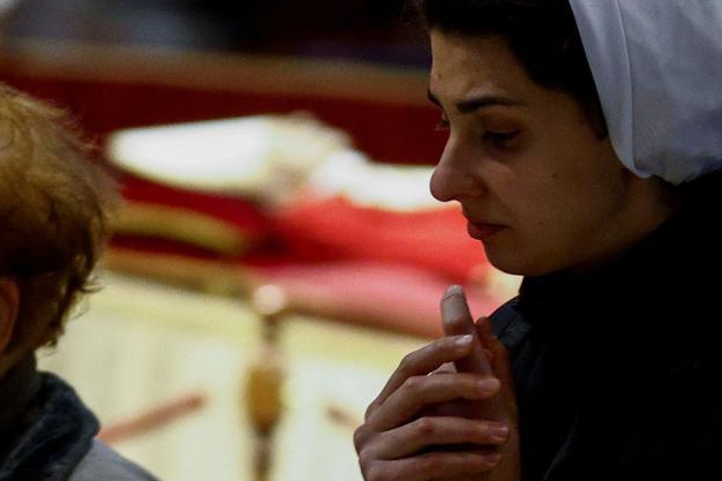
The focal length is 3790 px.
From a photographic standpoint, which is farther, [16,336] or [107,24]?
[107,24]

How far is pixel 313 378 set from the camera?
28.5ft

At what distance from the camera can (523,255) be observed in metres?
3.24

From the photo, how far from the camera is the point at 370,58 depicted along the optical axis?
2102 cm

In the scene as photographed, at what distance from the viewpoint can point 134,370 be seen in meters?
9.58

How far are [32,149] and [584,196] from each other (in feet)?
2.35

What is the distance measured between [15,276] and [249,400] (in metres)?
4.41

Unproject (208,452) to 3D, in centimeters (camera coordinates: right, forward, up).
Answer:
(-37, 917, -51)

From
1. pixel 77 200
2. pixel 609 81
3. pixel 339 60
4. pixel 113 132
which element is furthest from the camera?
pixel 339 60

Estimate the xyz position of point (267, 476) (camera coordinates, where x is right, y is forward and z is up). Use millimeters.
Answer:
(-201, 8106, -505)

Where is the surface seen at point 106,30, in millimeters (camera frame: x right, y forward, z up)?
(-1590, 23668, 1312)

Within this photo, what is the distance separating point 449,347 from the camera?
3263 mm

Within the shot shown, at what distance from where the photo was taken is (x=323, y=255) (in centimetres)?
978

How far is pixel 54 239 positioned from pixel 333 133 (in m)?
8.19

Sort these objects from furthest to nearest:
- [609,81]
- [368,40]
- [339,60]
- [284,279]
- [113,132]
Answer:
[368,40] > [339,60] > [113,132] > [284,279] > [609,81]

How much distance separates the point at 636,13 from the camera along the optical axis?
3109mm

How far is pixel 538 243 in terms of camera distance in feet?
10.6

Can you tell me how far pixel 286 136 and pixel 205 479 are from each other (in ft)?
7.18

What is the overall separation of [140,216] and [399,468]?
690cm

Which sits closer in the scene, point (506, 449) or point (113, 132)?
point (506, 449)

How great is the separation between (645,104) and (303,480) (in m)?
5.92

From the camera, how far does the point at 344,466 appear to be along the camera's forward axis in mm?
8718

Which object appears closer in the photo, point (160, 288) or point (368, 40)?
point (160, 288)
